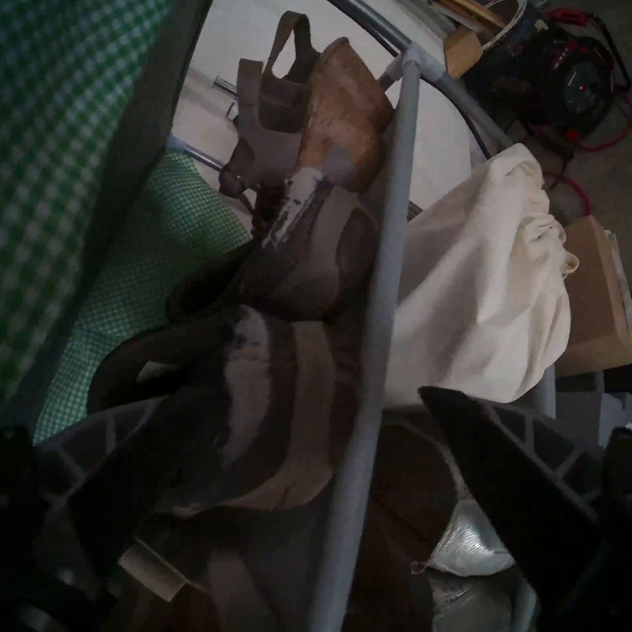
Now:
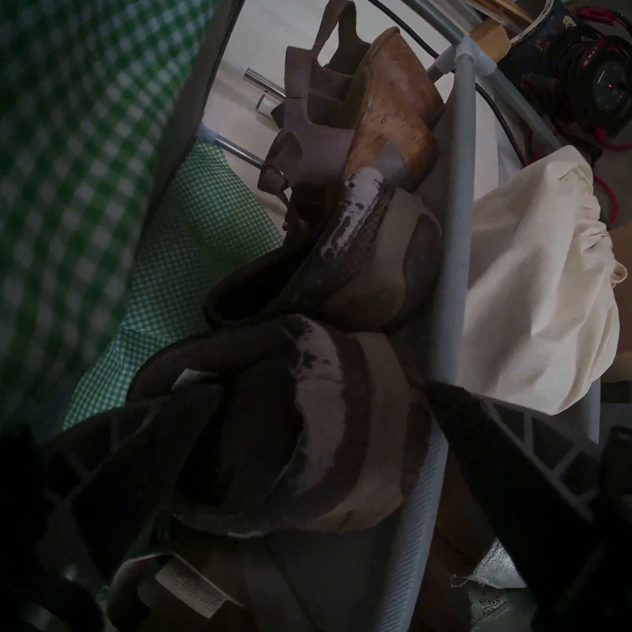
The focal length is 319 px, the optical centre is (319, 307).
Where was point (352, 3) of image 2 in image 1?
[304, 17]
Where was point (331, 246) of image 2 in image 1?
[270, 238]
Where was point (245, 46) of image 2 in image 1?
[213, 56]
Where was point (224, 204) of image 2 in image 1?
[194, 210]
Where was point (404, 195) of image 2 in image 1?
[342, 192]
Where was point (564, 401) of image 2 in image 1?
[519, 389]
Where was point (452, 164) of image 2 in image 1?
[392, 163]
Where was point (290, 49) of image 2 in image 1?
[242, 61]
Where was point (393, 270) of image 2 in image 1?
[329, 260]
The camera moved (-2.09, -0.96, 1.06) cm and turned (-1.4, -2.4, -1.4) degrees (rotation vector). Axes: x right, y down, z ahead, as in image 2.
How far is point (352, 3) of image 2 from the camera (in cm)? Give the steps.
Match in image 1: (304, 17)
Lens distortion: too large to triangulate
Estimated depth ~ 20.3 cm
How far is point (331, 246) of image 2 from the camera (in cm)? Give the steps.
Match in image 1: (270, 238)
Lens distortion: small
With the camera's turn undone = (270, 238) rotated by (1.4, 2.4, 1.4) degrees = (285, 229)
Parallax in x = 285 - 331 = -46 px
Pixels from centre = 285 - 319 = -34 px
Depth = (focal length * move right - pixels from centre * move ahead) / parallax = (319 * (-2.09) - (-34) * 1.06) / (-46) = (-666.71 - (-36.04)) / (-46) = -630.67 / (-46) = 13.7 cm
